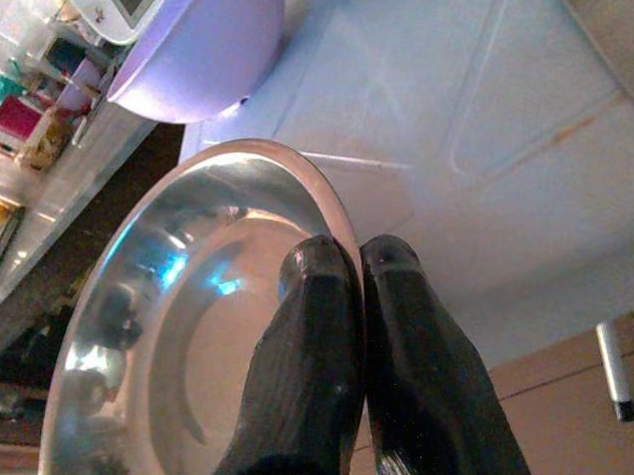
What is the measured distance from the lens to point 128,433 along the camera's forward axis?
169mm

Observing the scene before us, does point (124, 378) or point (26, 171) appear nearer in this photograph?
point (124, 378)

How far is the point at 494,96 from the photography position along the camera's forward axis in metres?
0.124

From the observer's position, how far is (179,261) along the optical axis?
0.621ft

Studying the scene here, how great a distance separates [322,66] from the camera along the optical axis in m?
0.216

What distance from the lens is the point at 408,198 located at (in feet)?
0.434

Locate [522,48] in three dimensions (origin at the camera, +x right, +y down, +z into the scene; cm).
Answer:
(6.4, -5.9, 12.4)

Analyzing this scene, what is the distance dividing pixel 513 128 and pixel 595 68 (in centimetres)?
2.3

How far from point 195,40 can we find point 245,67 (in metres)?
0.034

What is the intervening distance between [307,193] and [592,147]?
73mm

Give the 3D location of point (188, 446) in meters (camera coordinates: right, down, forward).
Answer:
(-0.051, 0.083, 0.161)

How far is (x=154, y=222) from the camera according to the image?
0.182 metres

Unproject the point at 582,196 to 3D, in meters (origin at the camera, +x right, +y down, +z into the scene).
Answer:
(0.062, -0.010, 0.094)

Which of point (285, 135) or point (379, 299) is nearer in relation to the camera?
point (379, 299)

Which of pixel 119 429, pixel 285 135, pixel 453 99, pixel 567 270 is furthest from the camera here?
pixel 285 135

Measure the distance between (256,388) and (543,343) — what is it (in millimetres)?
72

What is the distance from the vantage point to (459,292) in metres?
0.106

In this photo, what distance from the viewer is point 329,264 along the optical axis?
0.262 ft

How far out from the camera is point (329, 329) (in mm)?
64

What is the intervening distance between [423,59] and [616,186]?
0.094 m

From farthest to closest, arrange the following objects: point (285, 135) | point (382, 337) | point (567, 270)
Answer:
point (285, 135) → point (567, 270) → point (382, 337)

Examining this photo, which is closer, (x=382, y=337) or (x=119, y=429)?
(x=382, y=337)

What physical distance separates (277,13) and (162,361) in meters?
0.206
